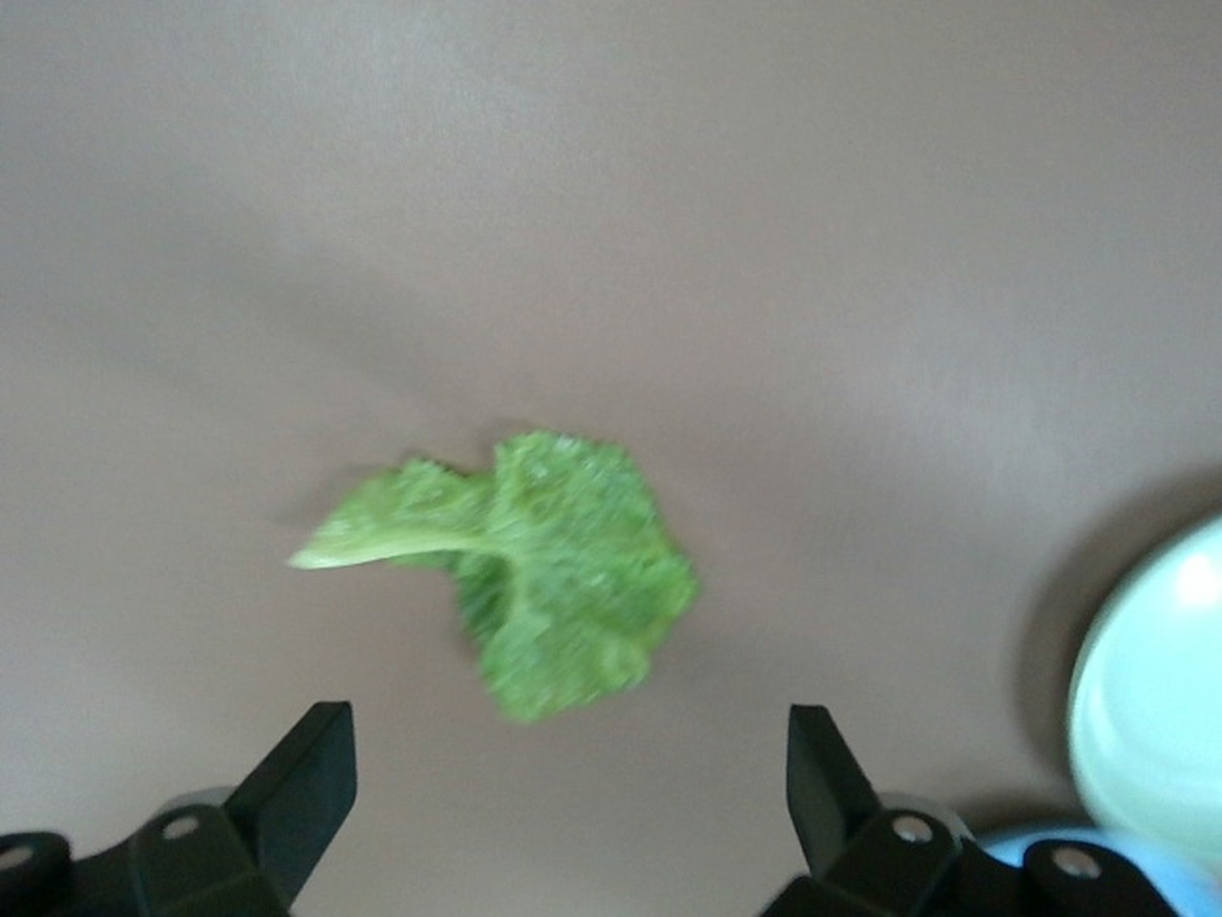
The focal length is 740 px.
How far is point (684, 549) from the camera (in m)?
0.345
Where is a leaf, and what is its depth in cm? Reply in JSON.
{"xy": [562, 558], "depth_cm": 32.6}
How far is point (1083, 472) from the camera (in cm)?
33.6
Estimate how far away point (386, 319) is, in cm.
31.5
